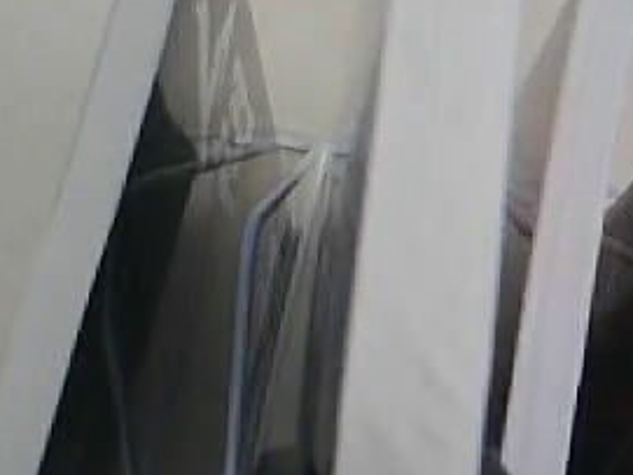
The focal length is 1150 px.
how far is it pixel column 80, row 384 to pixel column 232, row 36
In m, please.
0.098 metres
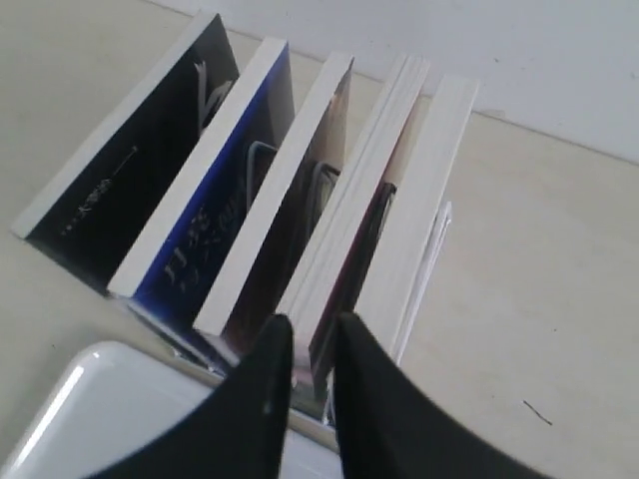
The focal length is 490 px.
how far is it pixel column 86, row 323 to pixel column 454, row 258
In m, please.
0.307 metres
